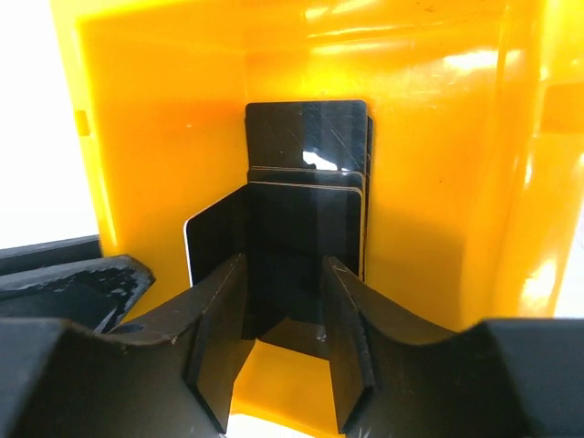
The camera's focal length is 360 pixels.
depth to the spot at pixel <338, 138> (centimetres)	14.1
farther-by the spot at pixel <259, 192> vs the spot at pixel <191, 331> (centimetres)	8.6
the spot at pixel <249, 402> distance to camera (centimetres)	14.8
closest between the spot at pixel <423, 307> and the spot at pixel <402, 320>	spot at pixel <402, 320>
